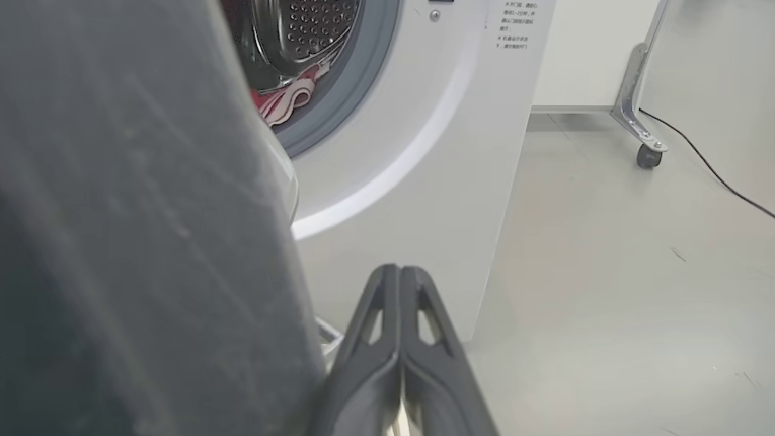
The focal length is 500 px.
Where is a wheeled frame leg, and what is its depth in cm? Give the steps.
Location: (652, 149)
Edges: (626, 68), (646, 169)
Size in pixels = sqrt((646 - 626)^2 + (169 - 68)^2) = 103 px
Real size ≈ 24.0 cm
Depth = focal length * real size / size in pixels = 500 * 24.0 / 103 = 116.5 cm
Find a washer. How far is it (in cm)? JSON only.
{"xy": [400, 139], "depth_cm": 46.1}
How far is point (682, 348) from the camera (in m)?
0.715
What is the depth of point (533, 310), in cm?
75.2
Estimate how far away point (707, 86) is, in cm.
153.7
